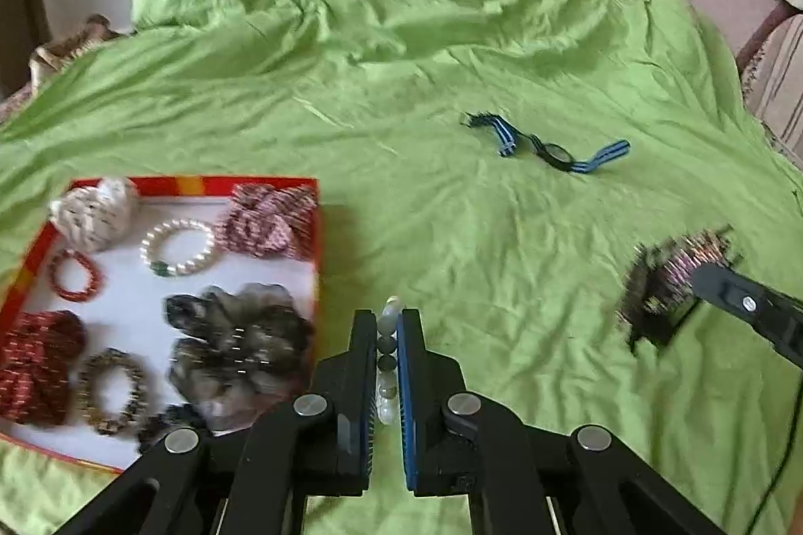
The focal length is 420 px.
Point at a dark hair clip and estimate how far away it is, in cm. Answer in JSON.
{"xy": [666, 283], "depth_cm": 18.9}
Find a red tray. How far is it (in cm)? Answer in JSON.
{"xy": [311, 236], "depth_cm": 32.8}
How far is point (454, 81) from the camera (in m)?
0.57
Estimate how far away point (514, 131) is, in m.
0.48
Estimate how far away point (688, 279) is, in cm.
17.4
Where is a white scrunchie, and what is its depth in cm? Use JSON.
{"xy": [96, 205], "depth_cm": 29.6}
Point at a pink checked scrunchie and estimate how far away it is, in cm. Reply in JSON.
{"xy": [266, 226], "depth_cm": 31.4}
